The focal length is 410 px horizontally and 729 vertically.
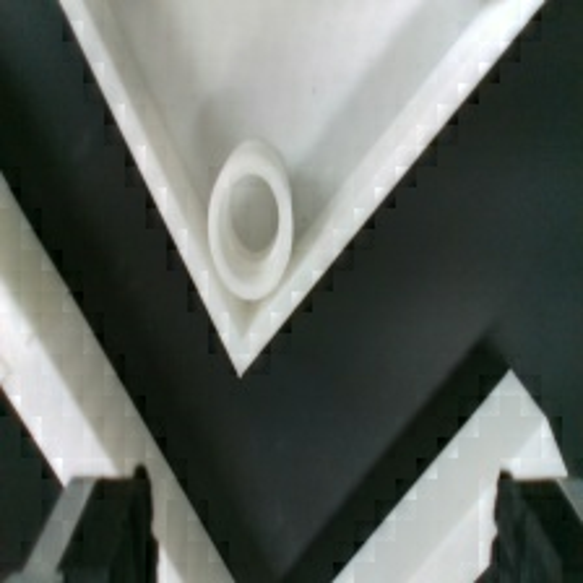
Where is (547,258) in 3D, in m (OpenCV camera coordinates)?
(0.118, -0.007, 0.193)

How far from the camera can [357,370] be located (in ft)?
0.65

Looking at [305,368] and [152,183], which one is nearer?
[152,183]

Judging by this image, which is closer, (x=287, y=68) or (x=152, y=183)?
(x=152, y=183)

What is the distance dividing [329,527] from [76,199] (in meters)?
0.15

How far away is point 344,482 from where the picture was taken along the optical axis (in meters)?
0.21

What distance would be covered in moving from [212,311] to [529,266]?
0.15 m

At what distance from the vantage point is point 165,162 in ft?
0.51

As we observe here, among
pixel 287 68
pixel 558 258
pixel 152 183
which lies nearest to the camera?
pixel 152 183

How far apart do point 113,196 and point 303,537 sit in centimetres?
13.0

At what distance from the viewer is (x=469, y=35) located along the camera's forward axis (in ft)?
0.55

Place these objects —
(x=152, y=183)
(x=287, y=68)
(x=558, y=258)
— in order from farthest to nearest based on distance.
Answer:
(x=558, y=258) → (x=287, y=68) → (x=152, y=183)

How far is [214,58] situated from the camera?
0.17 meters

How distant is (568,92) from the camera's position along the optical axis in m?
0.18

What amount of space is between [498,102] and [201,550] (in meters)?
0.17

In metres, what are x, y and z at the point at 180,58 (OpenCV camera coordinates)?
(-0.047, -0.053, 0.169)

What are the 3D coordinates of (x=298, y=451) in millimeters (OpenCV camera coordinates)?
(1, 46, 204)

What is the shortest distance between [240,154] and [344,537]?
0.13 m

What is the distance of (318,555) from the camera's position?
21.5 centimetres

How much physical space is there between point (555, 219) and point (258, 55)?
141mm

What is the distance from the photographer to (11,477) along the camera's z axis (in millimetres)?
203

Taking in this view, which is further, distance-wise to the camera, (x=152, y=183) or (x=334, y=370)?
(x=334, y=370)

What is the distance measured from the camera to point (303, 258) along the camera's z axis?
0.527 ft
